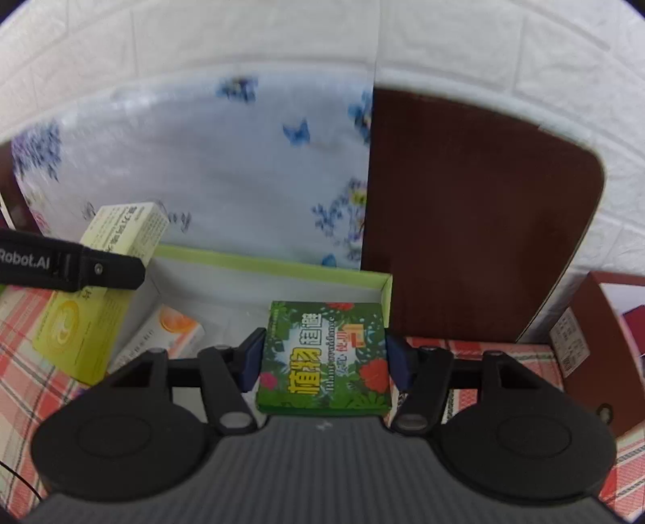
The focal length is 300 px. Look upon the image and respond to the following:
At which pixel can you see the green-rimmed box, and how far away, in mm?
(266,264), 263 mm

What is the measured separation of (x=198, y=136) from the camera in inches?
7.93

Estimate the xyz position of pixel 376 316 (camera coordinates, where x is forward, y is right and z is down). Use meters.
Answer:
(0.133, 0.024, 0.024)

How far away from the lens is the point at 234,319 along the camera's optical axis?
30.8cm

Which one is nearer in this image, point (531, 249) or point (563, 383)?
point (531, 249)

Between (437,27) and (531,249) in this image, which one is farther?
(531,249)

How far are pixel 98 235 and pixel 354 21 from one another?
224mm

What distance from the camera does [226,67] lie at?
0.18 meters

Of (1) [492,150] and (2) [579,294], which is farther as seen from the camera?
(2) [579,294]

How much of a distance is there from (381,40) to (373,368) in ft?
0.66

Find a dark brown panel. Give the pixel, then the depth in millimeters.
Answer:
(476, 226), 217 millimeters

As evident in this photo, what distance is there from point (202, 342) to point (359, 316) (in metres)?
0.23

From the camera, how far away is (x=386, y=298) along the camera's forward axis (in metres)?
0.24

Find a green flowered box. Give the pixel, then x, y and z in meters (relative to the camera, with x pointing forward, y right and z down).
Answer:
(327, 363), at (0.118, 0.001, 0.041)

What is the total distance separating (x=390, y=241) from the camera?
24.0cm

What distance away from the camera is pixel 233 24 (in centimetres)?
16.1

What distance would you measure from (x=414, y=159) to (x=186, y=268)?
9.41 inches

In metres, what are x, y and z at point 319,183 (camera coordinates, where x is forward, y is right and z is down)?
(0.216, -0.003, -0.058)

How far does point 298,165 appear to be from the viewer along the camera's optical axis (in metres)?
0.21

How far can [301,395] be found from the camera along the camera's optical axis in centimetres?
10.8
